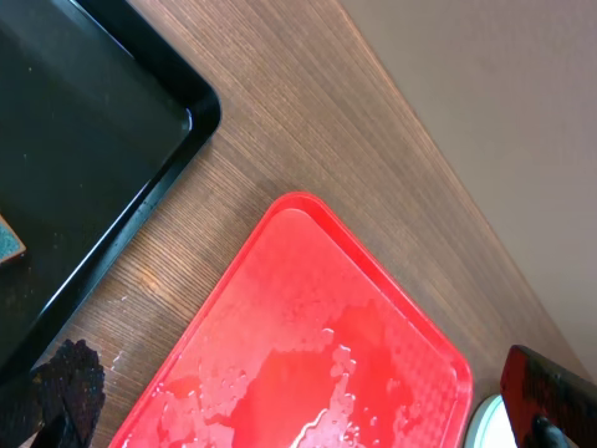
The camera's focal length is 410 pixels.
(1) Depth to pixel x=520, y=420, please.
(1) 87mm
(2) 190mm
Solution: 1
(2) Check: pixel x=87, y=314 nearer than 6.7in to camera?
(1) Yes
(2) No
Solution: 2
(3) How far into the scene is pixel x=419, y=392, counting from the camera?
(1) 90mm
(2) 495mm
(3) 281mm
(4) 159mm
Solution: 2
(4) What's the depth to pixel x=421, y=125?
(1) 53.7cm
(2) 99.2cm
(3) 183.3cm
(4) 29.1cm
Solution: 1
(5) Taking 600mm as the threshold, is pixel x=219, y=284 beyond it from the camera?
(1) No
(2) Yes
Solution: 1
